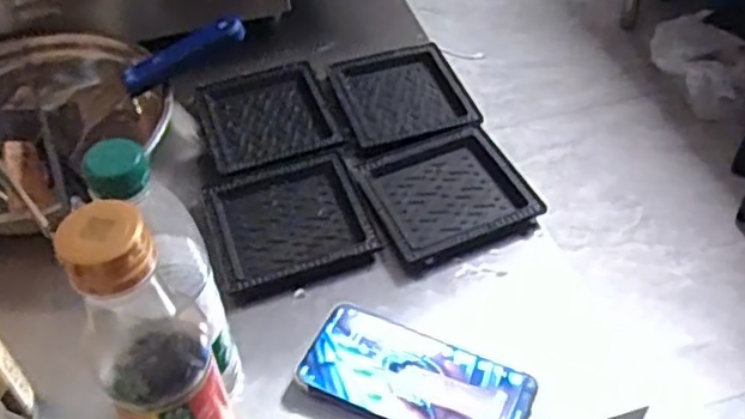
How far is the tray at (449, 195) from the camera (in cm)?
70.5
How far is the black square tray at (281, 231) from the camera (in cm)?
68.5
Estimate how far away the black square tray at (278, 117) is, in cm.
77.8
